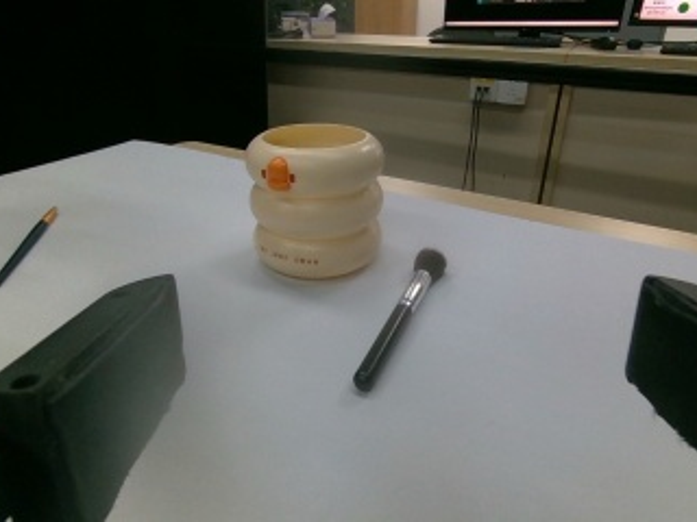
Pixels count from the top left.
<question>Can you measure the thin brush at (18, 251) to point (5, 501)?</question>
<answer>16.2 inches</answer>
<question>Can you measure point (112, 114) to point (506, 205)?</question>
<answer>35.8 inches</answer>
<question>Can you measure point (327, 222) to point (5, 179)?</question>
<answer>18.2 inches</answer>
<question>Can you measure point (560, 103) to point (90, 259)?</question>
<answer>55.2 inches</answer>
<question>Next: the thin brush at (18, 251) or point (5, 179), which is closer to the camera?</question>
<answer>the thin brush at (18, 251)</answer>
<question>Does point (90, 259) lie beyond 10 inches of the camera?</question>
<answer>yes</answer>
